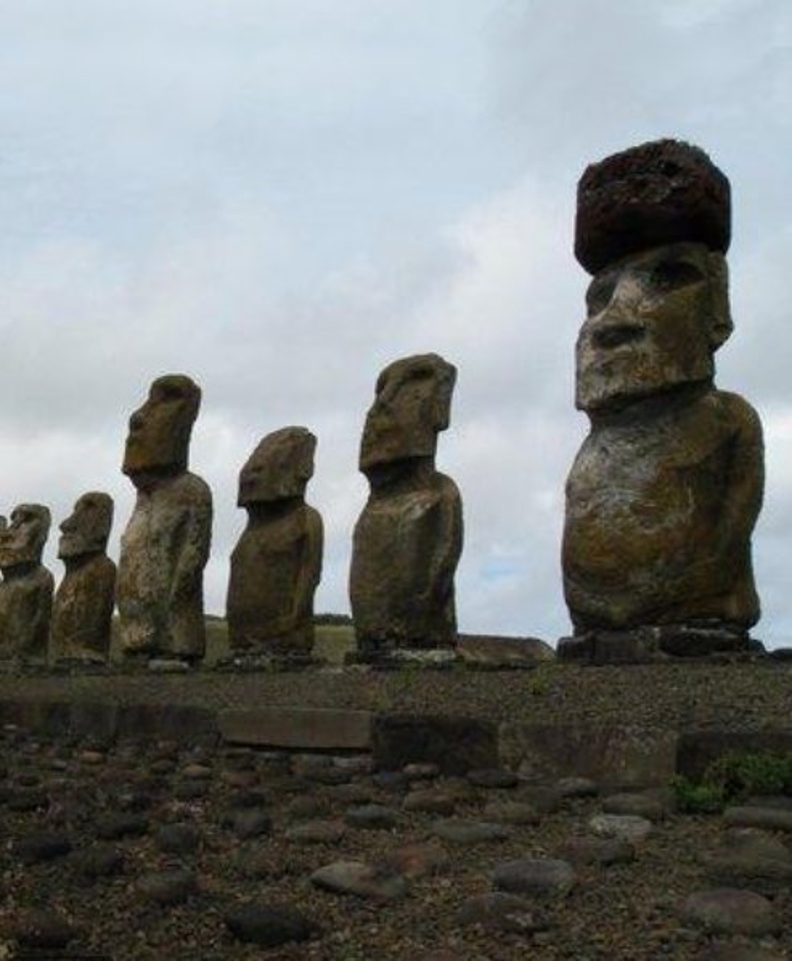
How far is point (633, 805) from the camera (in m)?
5.09
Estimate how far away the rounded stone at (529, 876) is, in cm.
420.3
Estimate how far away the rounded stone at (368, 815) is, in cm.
531.6
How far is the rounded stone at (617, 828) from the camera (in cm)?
485.2
